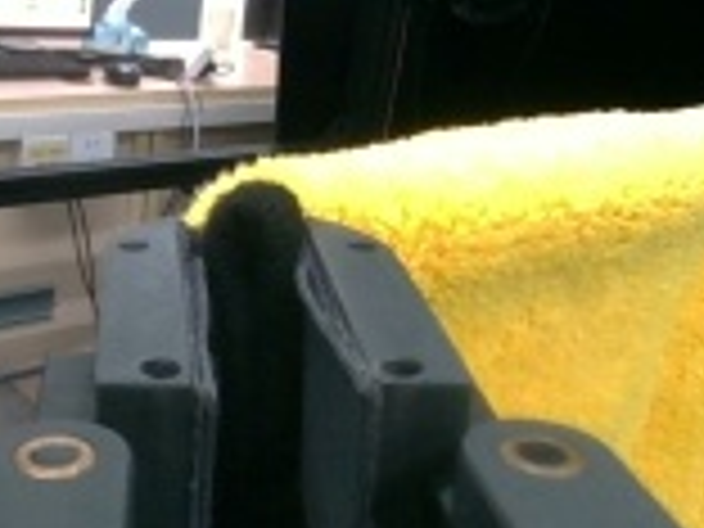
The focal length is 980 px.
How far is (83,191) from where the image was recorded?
1.178 metres

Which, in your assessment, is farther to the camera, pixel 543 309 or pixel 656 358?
pixel 656 358

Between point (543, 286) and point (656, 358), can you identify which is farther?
point (656, 358)

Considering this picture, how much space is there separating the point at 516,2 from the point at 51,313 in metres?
0.874

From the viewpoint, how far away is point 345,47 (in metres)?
1.472

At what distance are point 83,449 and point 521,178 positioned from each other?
0.272 ft

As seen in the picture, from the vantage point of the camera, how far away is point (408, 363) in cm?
7.9

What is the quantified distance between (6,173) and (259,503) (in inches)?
42.85

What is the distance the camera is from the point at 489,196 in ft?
0.429

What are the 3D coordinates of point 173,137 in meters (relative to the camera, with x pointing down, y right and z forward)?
(-0.214, -0.302, 1.630)

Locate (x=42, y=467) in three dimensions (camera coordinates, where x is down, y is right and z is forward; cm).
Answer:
(1.5, -2.2, 6.7)

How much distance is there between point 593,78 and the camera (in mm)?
1446

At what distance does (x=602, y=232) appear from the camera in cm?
15.2

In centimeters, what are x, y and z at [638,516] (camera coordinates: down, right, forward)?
(1.6, 1.8, 6.9)

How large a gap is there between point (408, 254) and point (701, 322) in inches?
3.50

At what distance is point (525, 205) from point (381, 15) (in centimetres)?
136.2

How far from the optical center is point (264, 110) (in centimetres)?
174.4

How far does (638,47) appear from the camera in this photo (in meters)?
1.389

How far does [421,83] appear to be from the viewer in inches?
59.84

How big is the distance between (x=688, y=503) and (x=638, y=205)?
0.246 ft
